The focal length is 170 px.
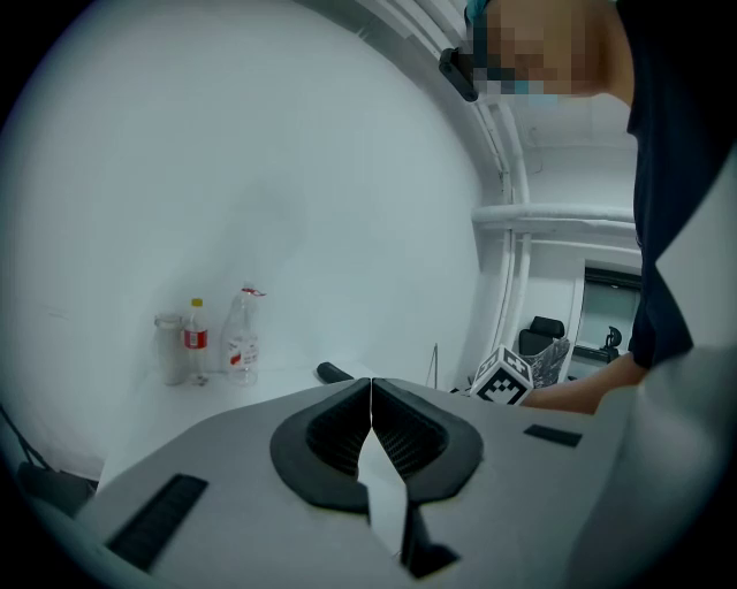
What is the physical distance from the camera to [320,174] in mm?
557

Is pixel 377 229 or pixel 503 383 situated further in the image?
pixel 377 229

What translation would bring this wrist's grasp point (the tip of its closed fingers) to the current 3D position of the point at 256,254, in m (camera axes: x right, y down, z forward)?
(-0.357, -0.171, 0.356)

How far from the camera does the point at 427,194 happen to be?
3.332 ft

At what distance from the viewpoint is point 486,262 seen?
1882mm

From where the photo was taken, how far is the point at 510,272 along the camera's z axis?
4.953 feet

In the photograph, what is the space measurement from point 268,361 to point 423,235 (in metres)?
1.037

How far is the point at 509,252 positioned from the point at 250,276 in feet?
7.088

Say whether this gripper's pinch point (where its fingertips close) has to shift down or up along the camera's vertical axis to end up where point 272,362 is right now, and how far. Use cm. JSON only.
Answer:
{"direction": "down", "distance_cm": 19.7}

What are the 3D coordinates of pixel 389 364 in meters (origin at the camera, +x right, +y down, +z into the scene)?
(0.113, 0.425, 0.986)

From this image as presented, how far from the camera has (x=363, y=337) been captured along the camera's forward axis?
817 mm

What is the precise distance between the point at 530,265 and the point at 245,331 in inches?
93.06

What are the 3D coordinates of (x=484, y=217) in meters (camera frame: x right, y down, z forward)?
(1.162, -0.774, 1.511)

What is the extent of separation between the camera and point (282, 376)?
0.534 metres

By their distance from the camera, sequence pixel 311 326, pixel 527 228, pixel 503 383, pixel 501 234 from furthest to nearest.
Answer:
pixel 501 234 > pixel 527 228 > pixel 311 326 > pixel 503 383

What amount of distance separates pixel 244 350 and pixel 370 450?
41.5cm

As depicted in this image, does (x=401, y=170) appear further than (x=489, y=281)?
No

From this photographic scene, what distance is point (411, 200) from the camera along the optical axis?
0.915 meters

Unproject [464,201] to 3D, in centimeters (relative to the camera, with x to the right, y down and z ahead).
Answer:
(88.8, -86.8, 141.4)

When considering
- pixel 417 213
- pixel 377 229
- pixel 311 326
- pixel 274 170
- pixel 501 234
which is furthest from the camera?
pixel 501 234

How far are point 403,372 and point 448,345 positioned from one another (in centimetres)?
68.4

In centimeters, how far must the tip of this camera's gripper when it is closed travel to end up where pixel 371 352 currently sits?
80.1

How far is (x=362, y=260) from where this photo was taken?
0.748 metres

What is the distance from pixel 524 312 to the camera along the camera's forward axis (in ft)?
4.849

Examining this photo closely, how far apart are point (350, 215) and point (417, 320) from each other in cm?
76.7

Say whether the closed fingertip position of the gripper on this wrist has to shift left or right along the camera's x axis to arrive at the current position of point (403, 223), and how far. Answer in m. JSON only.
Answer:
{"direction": "right", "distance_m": 0.169}

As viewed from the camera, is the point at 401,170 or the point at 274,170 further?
the point at 401,170
